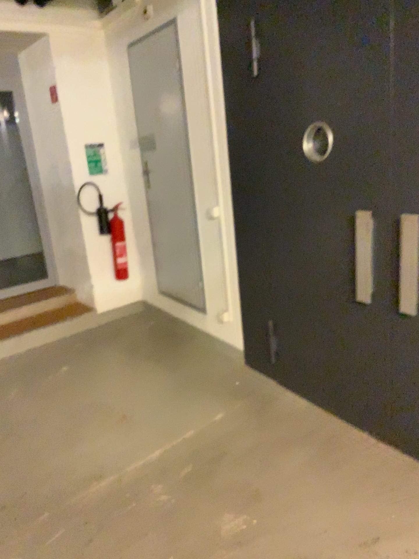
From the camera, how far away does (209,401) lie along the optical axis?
120 inches

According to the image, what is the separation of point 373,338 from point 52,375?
2408mm

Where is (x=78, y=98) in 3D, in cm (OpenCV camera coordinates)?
(-115, -155, 417)

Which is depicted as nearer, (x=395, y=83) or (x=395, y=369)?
(x=395, y=83)

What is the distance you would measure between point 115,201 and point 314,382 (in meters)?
2.69

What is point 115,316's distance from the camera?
456 centimetres

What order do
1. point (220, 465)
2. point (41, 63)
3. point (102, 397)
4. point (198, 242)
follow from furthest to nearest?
point (41, 63) → point (198, 242) → point (102, 397) → point (220, 465)

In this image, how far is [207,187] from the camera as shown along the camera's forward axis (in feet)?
11.0

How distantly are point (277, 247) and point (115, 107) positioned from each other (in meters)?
2.41

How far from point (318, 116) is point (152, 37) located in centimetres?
181

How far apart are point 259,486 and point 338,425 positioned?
66cm

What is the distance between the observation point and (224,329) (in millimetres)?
3664

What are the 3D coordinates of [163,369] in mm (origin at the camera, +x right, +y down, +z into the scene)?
(-339, 723, 3557)

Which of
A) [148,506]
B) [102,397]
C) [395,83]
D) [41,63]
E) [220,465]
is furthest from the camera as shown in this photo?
[41,63]

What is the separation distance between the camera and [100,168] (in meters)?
4.39

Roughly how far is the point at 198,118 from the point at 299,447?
221 centimetres

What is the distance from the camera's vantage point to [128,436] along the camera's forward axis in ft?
8.99

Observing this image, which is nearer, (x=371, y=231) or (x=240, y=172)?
(x=371, y=231)

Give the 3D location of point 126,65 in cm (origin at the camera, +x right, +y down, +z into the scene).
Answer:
(-70, -178, 404)

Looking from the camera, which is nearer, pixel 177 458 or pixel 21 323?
pixel 177 458

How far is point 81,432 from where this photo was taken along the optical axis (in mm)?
2826

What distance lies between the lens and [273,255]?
2.91 meters

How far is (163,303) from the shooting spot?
436 centimetres
